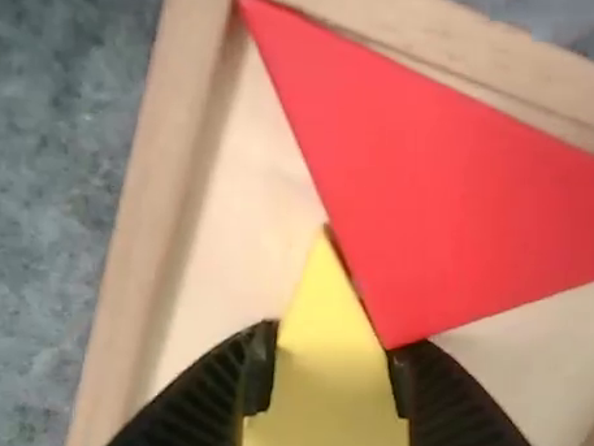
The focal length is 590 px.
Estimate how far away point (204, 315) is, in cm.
12.2
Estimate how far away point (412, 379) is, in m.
0.109
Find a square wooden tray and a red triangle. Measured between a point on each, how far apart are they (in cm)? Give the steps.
Square wooden tray: pixel (221, 213), depth ≈ 11.3 cm
Red triangle: pixel (469, 216), depth ≈ 10.8 cm
Difference across the image ≈ 4.6 cm
Depth difference = 11.3 - 10.8 = 0.5 cm
Total distance = √(difference across the image² + depth difference²) = √(4.6² + 0.5²) = 4.6 cm
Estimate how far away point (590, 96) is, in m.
0.101
